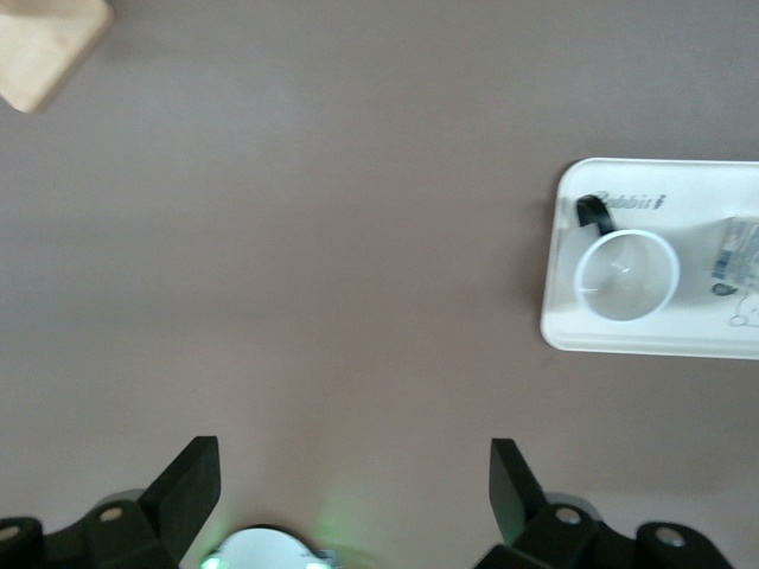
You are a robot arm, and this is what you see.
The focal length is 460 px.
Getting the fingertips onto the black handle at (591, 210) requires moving 0.212m right, 0.114m up and 0.293m forward.
